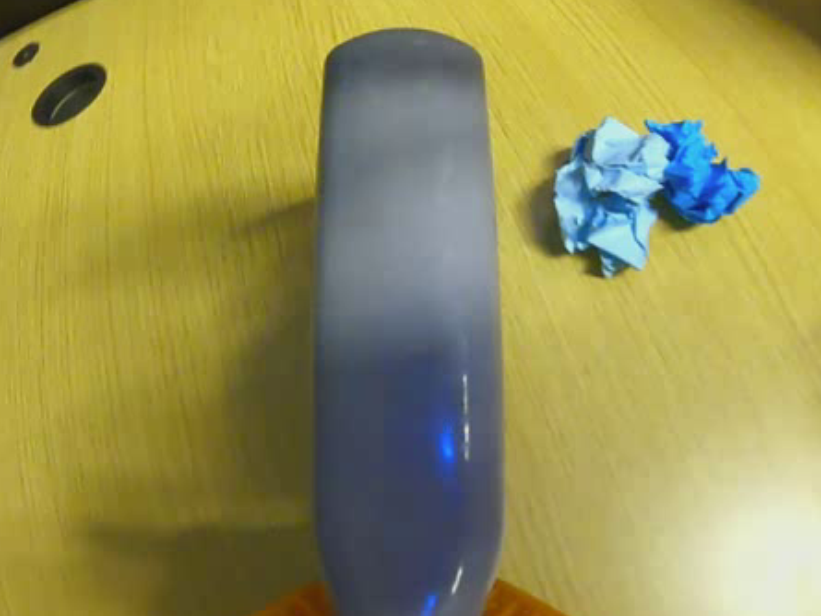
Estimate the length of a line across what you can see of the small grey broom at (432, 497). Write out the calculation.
True size: about 3.4 cm
Edges: (314, 497), (502, 497)
Size in the image = 502 - 314 = 188 px
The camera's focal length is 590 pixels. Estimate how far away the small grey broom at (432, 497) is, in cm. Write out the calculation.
Distance = focal length * true size / size in the image = 590 * 3.4 / 188 = 10.7 cm
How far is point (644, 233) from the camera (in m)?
0.20
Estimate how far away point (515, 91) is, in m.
0.24
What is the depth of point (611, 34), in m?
0.26
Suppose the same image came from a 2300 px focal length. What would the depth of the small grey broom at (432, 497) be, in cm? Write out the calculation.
Distance = focal length * true size / size in the image = 2300 * 3.4 / 188 = 41.6 cm
